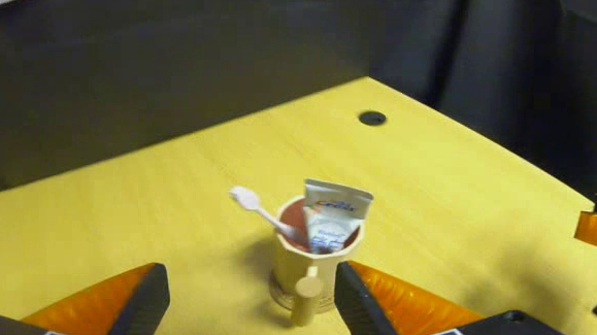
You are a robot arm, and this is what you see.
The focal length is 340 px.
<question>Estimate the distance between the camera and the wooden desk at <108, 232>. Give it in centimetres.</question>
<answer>37.1 centimetres.</answer>
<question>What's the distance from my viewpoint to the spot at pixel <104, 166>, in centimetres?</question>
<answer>46.5 centimetres.</answer>
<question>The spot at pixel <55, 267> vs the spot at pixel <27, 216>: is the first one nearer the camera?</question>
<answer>Yes.</answer>
